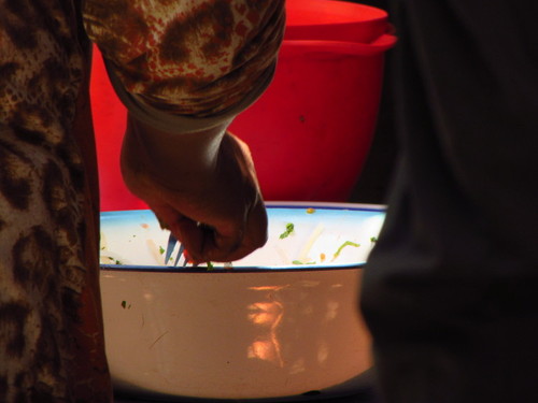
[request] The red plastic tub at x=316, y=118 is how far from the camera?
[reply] 127.1 centimeters
